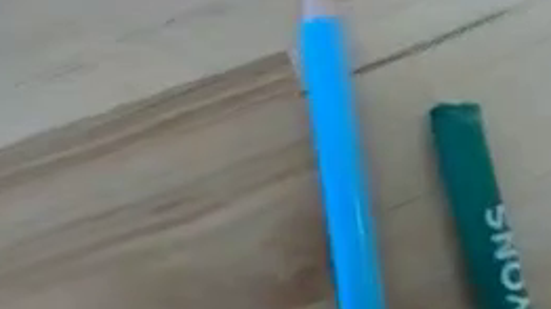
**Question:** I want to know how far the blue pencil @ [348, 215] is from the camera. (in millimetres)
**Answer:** 121 mm.

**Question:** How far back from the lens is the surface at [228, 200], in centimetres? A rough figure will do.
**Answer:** It's 13 cm away.

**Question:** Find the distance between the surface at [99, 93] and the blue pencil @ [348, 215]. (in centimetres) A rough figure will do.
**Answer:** Just about 5 cm.

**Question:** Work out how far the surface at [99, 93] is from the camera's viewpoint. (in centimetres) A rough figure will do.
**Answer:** Approximately 13 cm.

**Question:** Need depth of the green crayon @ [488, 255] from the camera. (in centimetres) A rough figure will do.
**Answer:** Estimated at 12 cm.

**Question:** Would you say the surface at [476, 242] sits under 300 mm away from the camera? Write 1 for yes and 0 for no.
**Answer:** 1

